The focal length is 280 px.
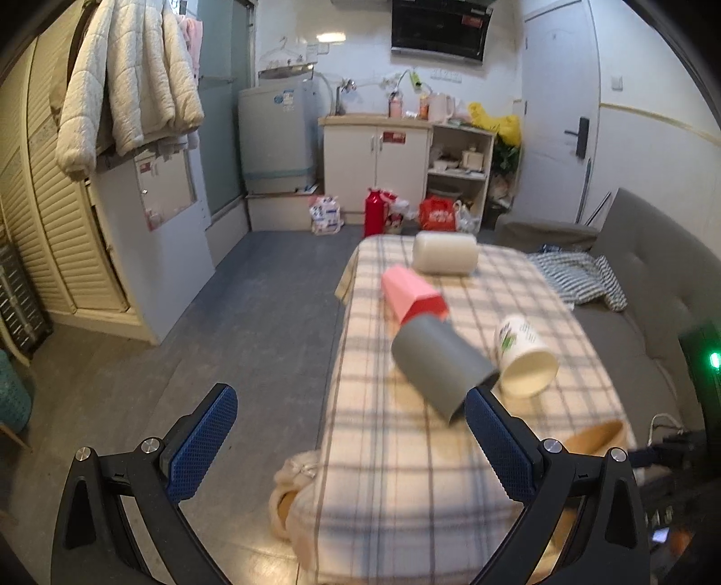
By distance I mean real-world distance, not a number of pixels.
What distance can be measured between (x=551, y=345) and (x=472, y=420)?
1.111 ft

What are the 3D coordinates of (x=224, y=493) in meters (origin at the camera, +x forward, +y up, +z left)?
(0.578, -0.511, 0.345)

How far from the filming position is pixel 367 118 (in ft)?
4.938

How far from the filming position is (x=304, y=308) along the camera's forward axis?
4.070ft

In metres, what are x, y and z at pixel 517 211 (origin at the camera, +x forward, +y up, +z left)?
(1.847, 0.780, -1.357)

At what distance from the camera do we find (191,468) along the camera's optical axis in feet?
0.214

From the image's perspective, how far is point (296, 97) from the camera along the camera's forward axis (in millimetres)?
1346

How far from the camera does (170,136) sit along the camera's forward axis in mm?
792

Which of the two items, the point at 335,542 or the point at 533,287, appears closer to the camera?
the point at 335,542

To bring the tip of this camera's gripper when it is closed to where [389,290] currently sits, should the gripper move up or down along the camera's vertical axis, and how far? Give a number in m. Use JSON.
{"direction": "up", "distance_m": 0.058}

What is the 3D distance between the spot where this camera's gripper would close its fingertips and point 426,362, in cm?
13.9

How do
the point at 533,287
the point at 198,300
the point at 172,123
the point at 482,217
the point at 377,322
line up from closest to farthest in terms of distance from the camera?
the point at 377,322 < the point at 533,287 < the point at 172,123 < the point at 198,300 < the point at 482,217

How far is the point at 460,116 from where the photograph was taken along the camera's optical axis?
1.520 m

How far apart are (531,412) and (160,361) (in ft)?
3.983

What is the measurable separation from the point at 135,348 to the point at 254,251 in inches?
38.06

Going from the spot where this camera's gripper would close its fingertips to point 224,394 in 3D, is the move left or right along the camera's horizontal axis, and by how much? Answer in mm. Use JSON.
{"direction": "left", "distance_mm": 48}

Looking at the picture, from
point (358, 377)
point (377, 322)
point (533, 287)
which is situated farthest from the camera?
point (533, 287)

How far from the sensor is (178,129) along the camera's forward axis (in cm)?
70.3

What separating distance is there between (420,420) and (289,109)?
1.841 m

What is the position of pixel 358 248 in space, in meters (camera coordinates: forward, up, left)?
(0.557, 0.122, -0.017)

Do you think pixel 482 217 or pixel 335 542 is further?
pixel 482 217

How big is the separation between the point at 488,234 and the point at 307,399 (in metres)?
1.880

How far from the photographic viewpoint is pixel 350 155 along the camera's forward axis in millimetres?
1678

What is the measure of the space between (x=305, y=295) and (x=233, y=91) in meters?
1.551

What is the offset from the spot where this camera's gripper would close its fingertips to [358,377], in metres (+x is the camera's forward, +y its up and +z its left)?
(0.169, -0.042, -0.009)

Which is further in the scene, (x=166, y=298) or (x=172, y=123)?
(x=166, y=298)

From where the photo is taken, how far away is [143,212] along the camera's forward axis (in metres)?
0.838
